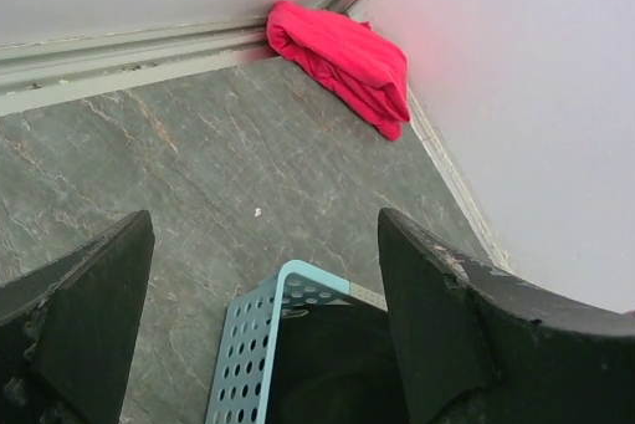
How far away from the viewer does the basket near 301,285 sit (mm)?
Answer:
353 mm
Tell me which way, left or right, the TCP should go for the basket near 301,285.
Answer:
right
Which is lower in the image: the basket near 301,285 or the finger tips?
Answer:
the basket near 301,285
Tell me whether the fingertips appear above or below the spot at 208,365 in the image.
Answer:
above
